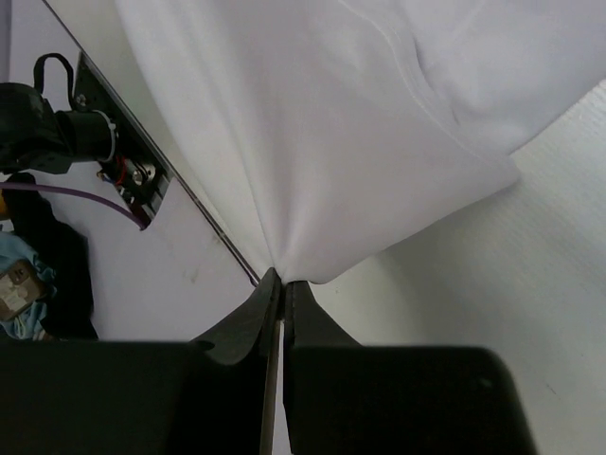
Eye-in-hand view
how far is the spot at pixel column 176, row 27 from the spot at pixel column 346, row 325 in real life
a) 15.4 cm
b) 8.8 cm
c) 27.0 cm
c
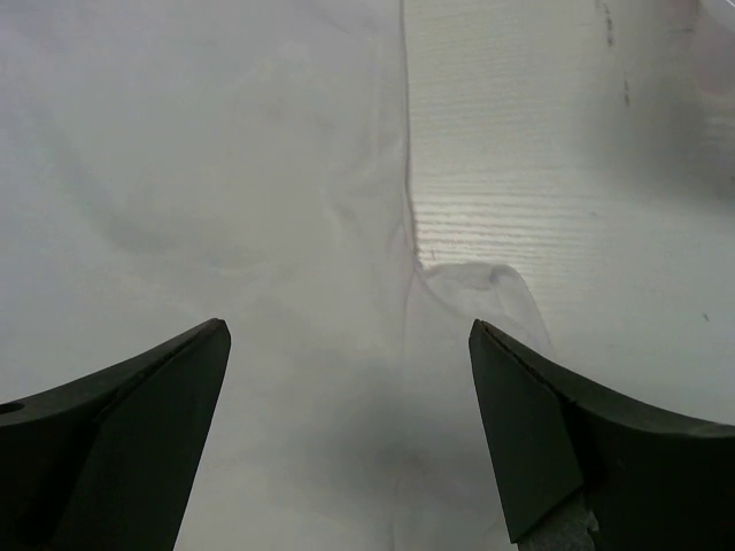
how far is the spot at pixel column 431, row 110 from the spot at pixel column 285, row 83 in real life
a) 18.5 cm
b) 38.0 cm
c) 9.0 cm
c
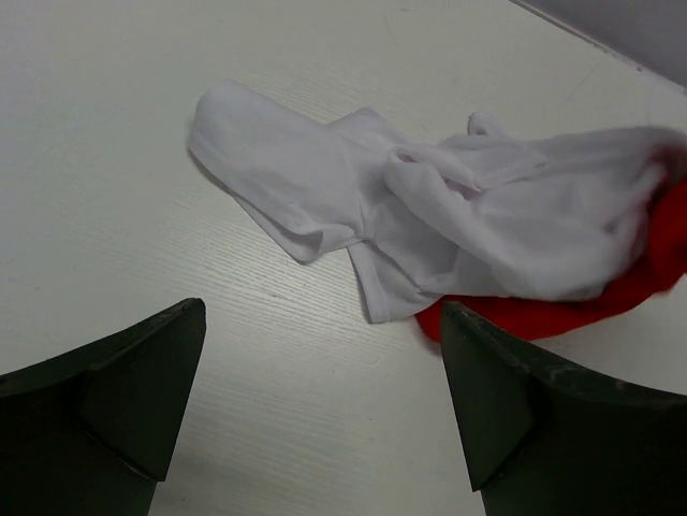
how far is the spot at pixel column 234, row 76 from the spot at pixel column 656, row 361 in real life
a) 48.6 cm
b) 198.6 cm
c) 98.2 cm
a
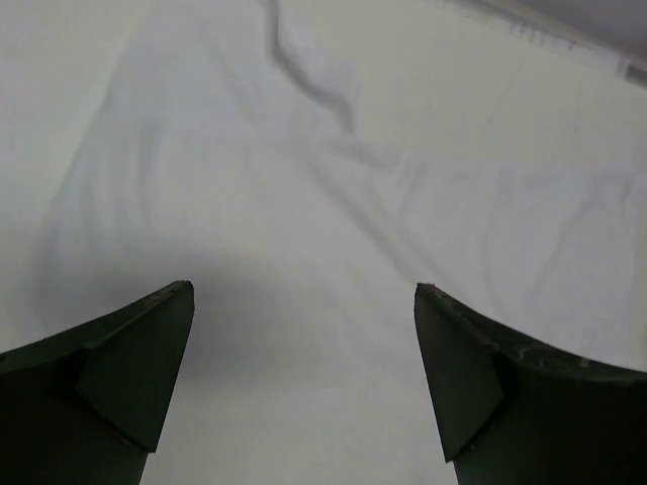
how far is the spot at pixel column 367, row 163 from the spot at pixel column 183, row 131 in real life
a) 29.8 cm
b) 14.2 cm
c) 3.2 cm
d) 6.8 cm
b
